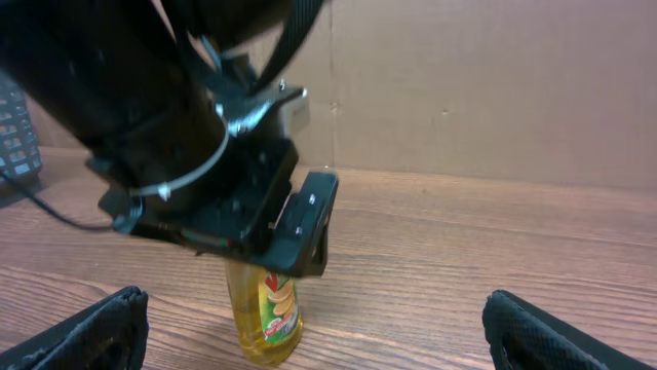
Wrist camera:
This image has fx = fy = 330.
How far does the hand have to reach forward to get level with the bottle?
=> 118 millimetres.
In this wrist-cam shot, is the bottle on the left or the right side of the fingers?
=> Left.
